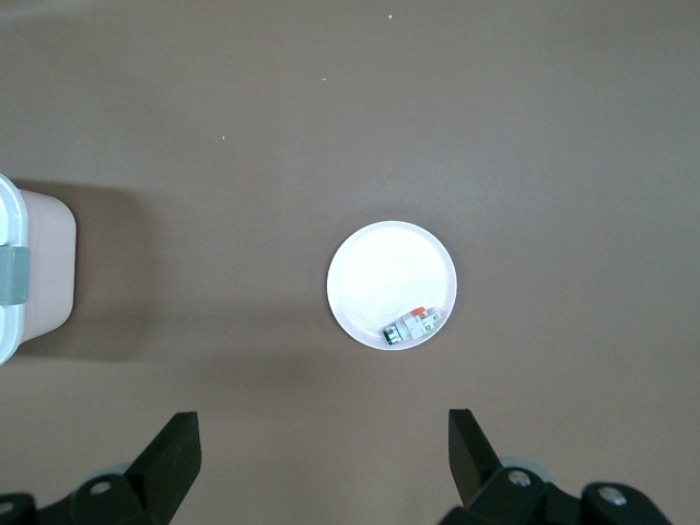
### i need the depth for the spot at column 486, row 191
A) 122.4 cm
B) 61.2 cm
B

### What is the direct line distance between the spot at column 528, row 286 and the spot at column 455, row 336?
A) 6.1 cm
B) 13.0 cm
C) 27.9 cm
B

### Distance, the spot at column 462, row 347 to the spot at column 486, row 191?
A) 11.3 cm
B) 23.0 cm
B

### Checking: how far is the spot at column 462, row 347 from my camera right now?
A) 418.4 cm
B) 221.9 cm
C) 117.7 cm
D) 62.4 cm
D

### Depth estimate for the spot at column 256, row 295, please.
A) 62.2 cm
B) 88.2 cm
A

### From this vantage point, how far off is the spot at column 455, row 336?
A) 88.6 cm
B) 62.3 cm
B

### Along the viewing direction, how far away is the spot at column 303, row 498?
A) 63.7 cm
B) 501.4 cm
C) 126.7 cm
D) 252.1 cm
A

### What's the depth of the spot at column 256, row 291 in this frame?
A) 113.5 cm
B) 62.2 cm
B

